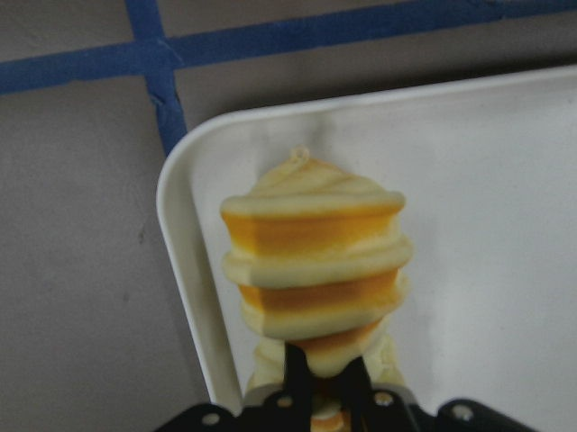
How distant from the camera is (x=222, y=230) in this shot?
0.529 ft

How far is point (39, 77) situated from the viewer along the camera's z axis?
0.140 meters

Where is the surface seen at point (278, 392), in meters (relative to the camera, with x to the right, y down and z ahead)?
(-0.003, 0.049, 0.117)

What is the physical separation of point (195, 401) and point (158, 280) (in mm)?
70

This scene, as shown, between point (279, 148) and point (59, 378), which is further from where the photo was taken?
point (59, 378)

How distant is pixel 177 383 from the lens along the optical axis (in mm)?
196

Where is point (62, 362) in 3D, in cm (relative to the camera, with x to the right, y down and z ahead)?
(-10.3, 6.6, 18.9)

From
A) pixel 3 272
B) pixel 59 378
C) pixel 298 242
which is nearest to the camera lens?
pixel 298 242

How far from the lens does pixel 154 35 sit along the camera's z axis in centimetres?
13.6

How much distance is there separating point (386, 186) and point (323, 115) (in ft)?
0.119

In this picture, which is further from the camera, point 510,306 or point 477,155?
point 510,306

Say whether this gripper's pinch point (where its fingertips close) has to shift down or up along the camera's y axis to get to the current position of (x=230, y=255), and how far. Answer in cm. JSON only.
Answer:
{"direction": "up", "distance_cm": 4.6}

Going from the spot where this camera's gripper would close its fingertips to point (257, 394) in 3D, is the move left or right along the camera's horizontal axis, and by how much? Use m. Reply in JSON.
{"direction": "left", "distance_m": 0.022}

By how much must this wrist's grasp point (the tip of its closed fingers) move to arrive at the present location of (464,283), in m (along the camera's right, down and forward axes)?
(0.061, -0.030, 0.015)

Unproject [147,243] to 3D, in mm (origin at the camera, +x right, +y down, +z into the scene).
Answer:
(-56, 10, 166)

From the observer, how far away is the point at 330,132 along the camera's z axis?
14.8 centimetres

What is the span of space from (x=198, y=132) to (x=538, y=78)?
0.112 meters

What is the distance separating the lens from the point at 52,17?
13.3cm

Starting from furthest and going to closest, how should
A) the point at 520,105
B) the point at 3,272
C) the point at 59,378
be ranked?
1. the point at 59,378
2. the point at 3,272
3. the point at 520,105

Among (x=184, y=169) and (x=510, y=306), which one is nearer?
(x=184, y=169)

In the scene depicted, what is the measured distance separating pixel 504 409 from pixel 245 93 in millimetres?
192

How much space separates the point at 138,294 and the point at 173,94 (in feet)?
0.279

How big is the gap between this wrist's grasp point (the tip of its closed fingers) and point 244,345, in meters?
0.040

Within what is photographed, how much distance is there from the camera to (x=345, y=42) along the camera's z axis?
0.454ft

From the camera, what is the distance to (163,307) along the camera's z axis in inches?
7.03

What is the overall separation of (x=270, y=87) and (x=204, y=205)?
0.162 ft

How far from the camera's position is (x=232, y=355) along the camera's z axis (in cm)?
18.7
